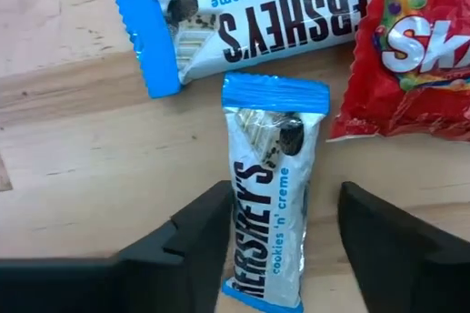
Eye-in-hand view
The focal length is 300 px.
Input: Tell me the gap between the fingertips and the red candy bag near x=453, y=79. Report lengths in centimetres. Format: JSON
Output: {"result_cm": 6.3}
